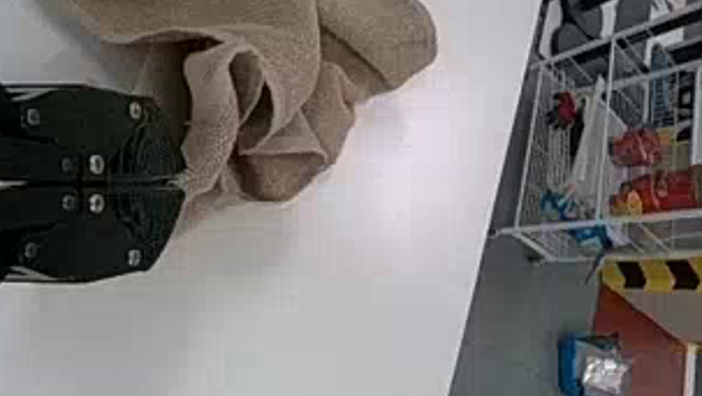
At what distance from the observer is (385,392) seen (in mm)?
394

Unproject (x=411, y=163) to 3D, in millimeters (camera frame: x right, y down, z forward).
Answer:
(53, -31, 441)

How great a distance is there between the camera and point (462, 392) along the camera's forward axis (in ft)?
5.09

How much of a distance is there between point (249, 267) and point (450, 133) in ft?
0.78

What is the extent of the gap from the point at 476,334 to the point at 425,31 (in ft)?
4.51

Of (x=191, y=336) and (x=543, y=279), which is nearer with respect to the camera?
(x=191, y=336)

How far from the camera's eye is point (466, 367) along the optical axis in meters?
1.58

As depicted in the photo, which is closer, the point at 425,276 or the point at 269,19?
the point at 269,19

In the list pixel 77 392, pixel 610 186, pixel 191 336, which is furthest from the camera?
pixel 610 186

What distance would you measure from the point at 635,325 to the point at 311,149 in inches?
94.40

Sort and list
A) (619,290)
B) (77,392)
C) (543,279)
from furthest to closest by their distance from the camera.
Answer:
(619,290) > (543,279) > (77,392)

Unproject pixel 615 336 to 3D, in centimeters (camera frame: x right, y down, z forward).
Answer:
(102.6, 54.0, 195.8)

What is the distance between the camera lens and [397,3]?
422 mm

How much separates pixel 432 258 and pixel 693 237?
5.565 ft

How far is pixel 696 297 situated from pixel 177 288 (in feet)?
7.42

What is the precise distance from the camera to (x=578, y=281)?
2020 mm

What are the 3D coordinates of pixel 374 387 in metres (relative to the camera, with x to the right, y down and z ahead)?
(0.018, 0.145, 0.387)

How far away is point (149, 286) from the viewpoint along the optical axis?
0.30 meters

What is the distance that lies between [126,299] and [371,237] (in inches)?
7.35

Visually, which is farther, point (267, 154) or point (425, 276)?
point (425, 276)

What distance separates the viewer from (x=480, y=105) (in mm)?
509

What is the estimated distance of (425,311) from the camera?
42.8cm

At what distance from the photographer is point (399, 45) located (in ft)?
1.35
